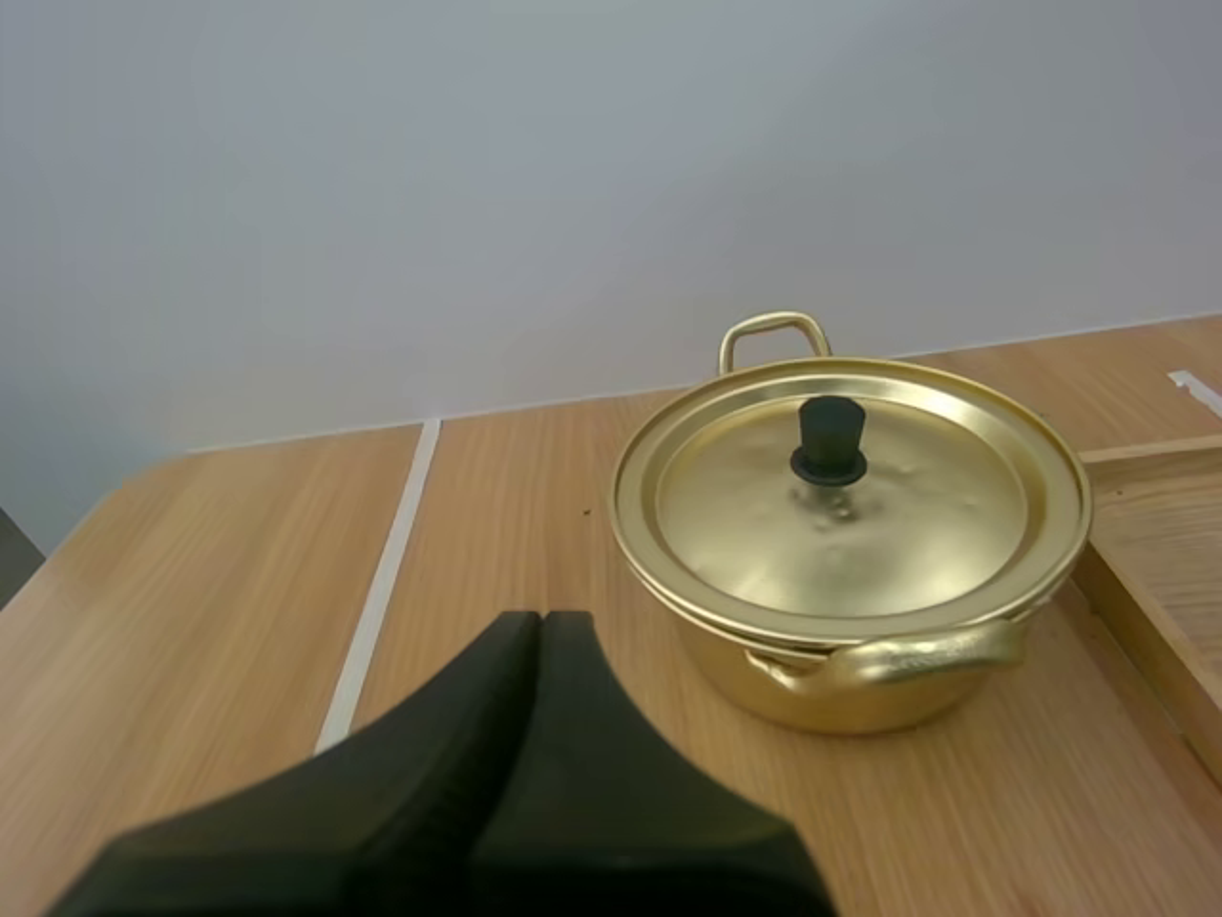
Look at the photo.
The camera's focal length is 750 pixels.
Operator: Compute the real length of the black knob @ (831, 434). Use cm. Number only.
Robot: 3.2
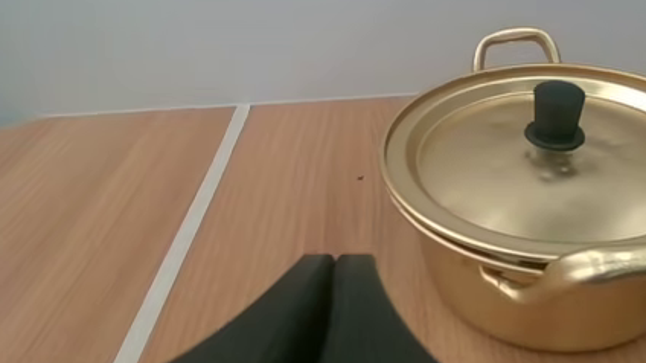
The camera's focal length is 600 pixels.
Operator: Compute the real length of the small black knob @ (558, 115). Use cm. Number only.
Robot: 3.2
